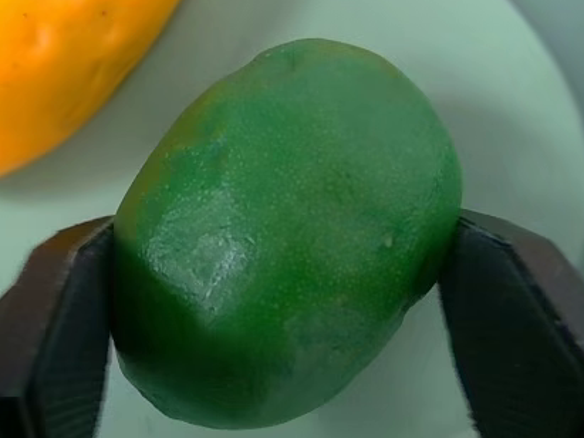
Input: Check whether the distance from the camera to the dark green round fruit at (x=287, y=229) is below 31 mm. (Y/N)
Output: N.
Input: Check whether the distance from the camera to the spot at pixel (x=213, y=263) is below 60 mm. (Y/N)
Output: N.
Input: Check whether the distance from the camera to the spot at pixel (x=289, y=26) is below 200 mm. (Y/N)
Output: Y.
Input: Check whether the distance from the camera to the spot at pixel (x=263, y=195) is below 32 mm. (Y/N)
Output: N.
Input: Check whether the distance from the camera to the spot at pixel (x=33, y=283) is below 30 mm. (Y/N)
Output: N.
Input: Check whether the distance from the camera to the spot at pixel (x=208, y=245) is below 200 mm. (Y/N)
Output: Y.
